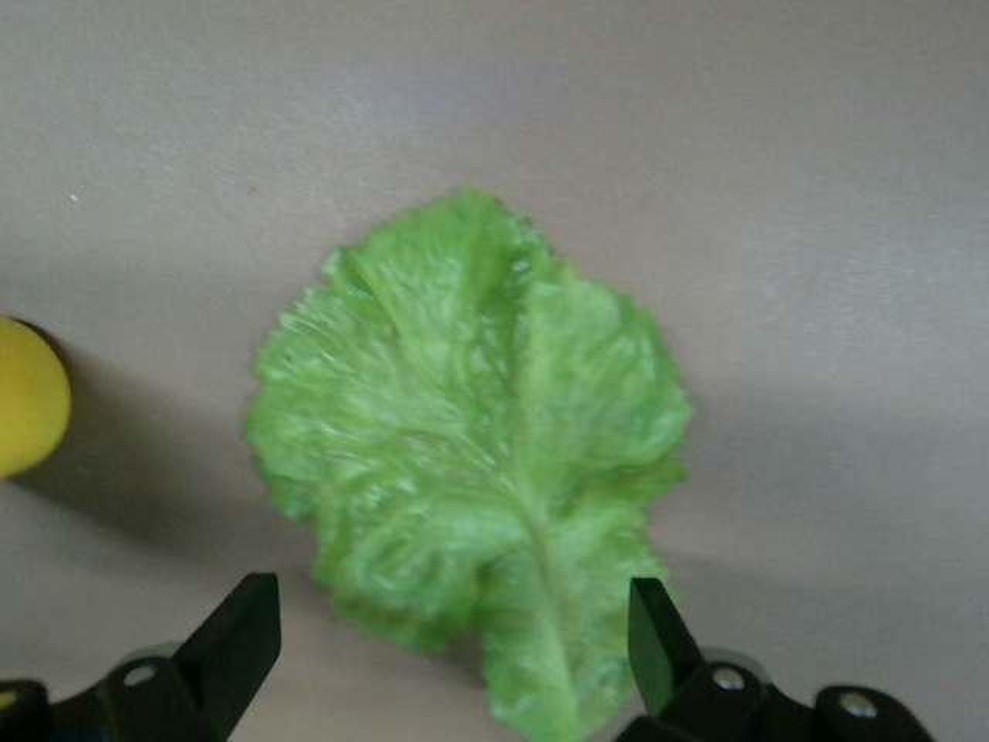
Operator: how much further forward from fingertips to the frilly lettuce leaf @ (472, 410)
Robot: 0.3 inches
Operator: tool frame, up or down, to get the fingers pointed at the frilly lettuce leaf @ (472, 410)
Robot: up
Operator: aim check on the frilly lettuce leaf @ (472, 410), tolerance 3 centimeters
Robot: no
